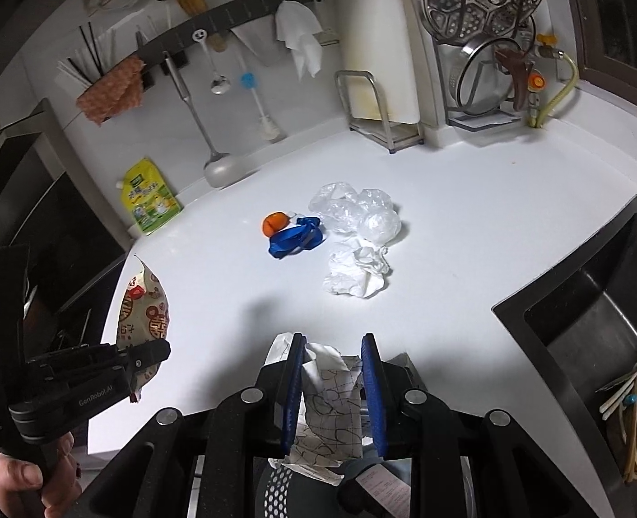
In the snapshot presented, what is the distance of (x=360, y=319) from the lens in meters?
0.27

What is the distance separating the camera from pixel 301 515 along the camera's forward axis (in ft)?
0.91

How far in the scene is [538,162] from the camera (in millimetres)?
362

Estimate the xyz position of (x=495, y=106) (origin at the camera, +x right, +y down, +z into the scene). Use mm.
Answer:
(353, -321, 419)

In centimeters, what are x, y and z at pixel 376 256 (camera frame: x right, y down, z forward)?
(6.4, -0.3, 30.1)

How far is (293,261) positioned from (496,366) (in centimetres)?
26.9

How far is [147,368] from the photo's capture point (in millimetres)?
170

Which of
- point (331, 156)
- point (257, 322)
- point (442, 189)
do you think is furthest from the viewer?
point (331, 156)

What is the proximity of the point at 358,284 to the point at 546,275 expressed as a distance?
21.3 cm

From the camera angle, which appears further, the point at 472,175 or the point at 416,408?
the point at 472,175

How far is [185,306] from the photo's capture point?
376 millimetres

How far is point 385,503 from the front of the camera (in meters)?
0.30

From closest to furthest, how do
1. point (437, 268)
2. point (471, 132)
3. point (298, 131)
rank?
1. point (437, 268)
2. point (471, 132)
3. point (298, 131)

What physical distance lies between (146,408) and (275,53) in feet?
2.28

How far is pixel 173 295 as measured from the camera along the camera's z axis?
40.6 centimetres

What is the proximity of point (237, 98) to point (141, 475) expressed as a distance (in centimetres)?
68.1

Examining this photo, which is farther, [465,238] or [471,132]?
[471,132]

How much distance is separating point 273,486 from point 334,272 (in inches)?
11.27

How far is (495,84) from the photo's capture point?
1.157 ft

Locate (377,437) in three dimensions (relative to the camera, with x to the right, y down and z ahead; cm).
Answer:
(1.6, 5.0, 6.5)

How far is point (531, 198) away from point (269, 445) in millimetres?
428

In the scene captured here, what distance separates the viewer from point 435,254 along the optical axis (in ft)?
0.98

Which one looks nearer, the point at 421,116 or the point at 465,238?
the point at 465,238
